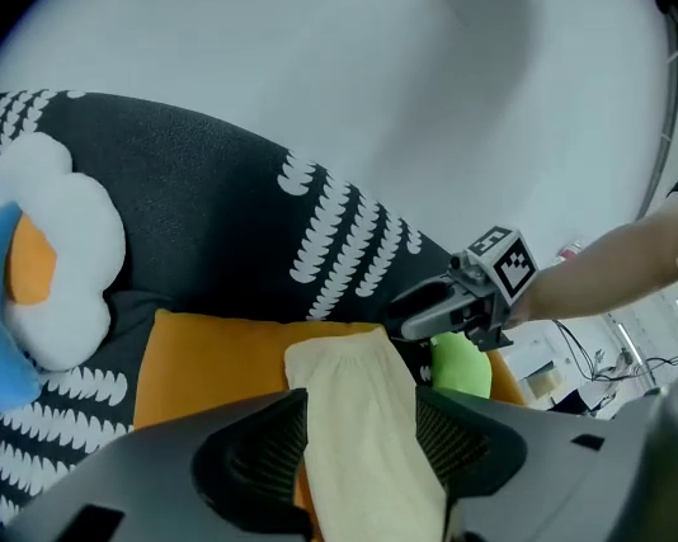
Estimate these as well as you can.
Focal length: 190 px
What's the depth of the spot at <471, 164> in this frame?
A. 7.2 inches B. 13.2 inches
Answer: B.
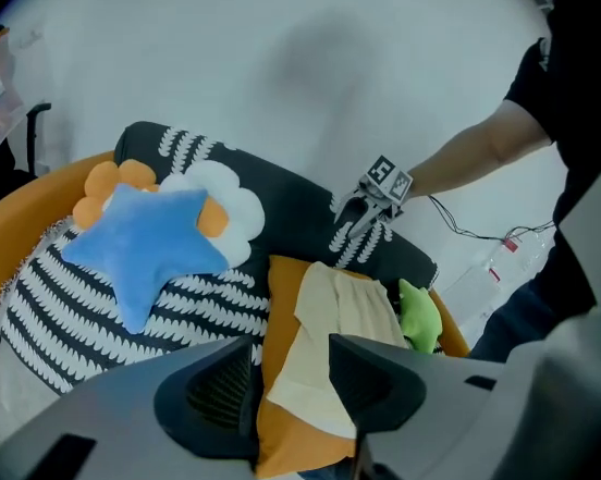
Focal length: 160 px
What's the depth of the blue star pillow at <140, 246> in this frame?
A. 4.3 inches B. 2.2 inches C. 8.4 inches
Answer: C.
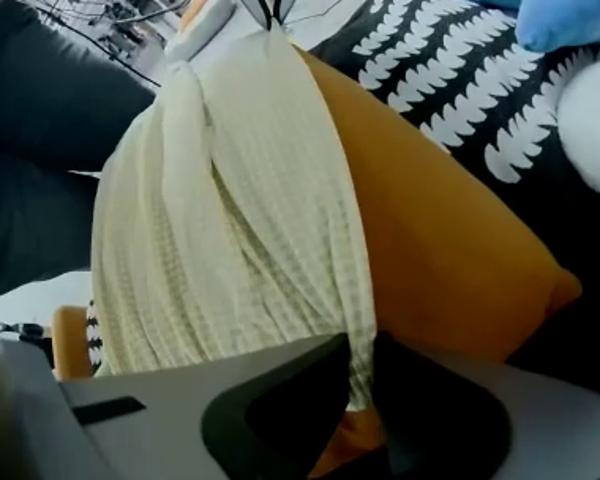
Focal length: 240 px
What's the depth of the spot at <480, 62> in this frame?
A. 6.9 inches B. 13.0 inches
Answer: A.
